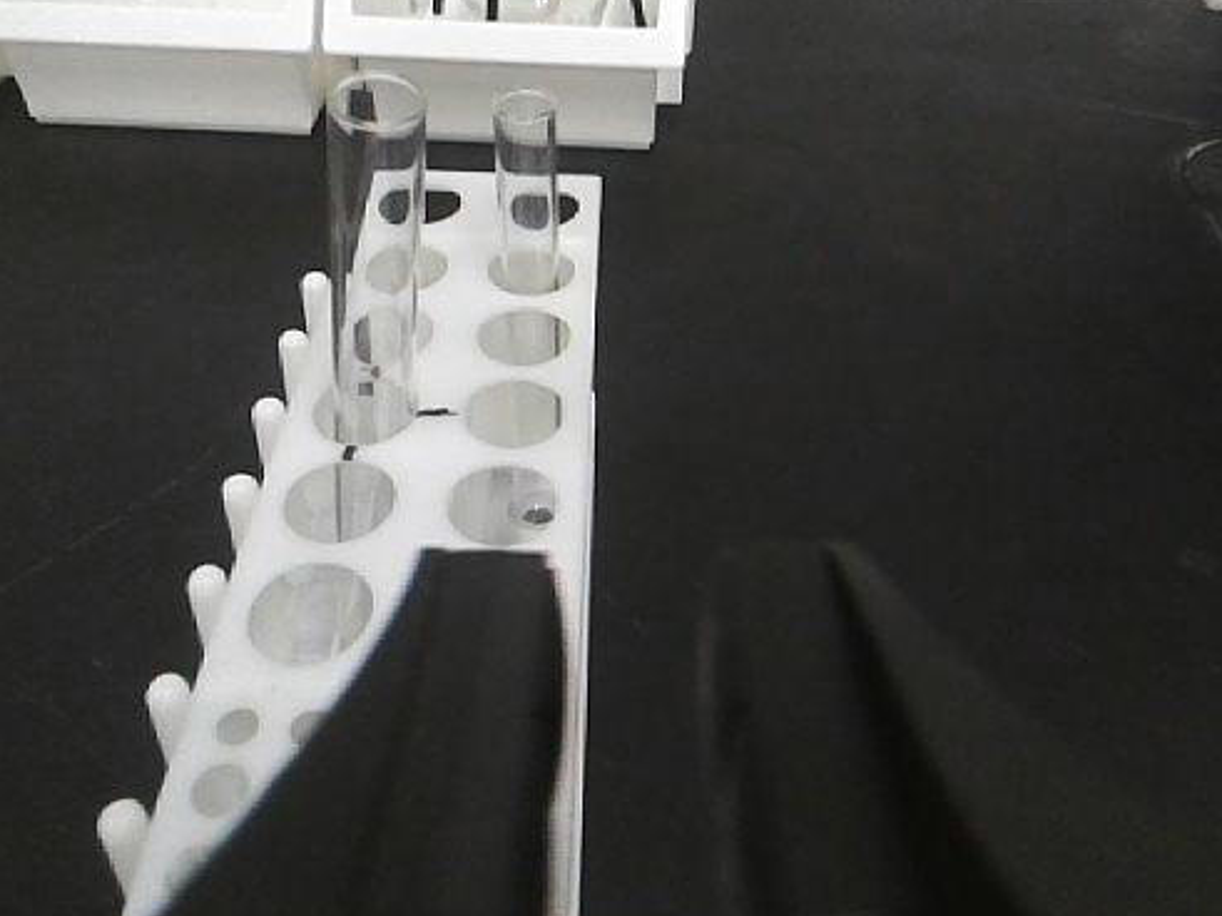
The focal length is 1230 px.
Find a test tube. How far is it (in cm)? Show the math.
Pixel: (372, 108)
Opposite edges: (329, 257), (416, 257)
Apparent span = 416 - 329 = 87 px
Physical span: about 1.7 cm
Depth = focal length * physical span / apparent span = 1230 * 1.7 / 87 = 24.0 cm
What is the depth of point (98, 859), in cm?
29.5
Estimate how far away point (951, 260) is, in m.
0.509
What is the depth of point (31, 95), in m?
0.564
